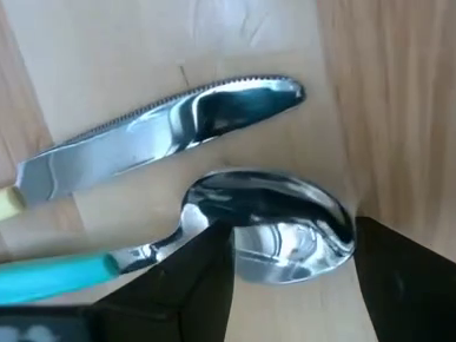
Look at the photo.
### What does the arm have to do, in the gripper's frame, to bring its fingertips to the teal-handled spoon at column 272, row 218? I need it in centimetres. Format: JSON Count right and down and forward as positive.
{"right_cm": -0.7, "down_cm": -0.4, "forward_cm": 0.4}

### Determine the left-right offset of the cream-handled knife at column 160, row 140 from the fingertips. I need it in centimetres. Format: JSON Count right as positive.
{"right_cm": -4.1}

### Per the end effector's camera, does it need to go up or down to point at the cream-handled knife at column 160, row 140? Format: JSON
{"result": "up"}

